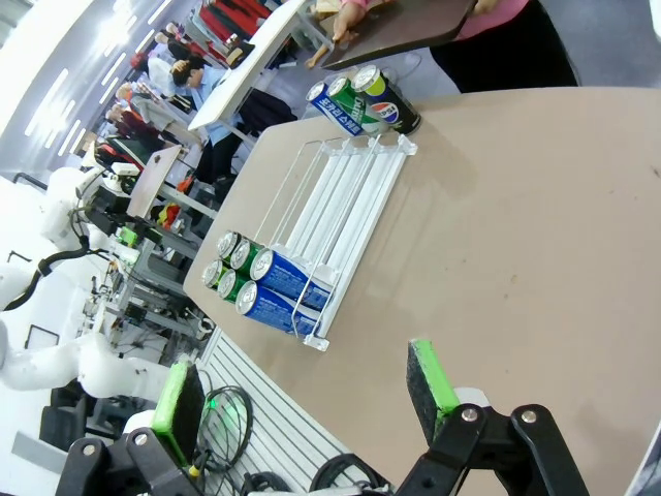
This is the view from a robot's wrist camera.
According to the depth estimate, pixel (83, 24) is 3327 millimetres from the camera.
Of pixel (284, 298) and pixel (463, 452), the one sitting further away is pixel (284, 298).
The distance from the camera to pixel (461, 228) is 494 millimetres.
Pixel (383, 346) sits 504 millimetres from the camera.
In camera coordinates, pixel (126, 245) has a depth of 2560 millimetres.
